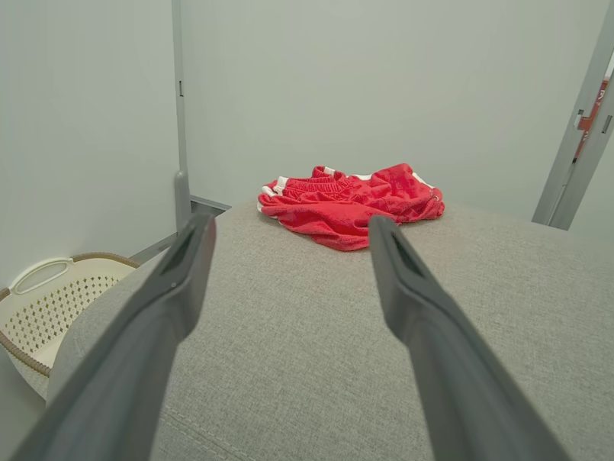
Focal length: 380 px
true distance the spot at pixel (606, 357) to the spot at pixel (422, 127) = 64.8 centimetres.
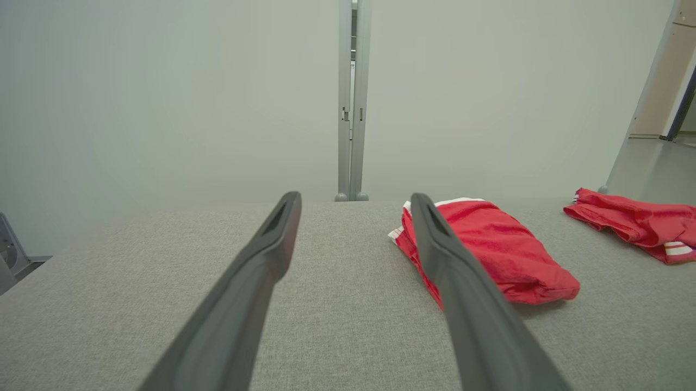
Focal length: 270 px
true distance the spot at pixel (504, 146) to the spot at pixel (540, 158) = 15.4 centimetres.
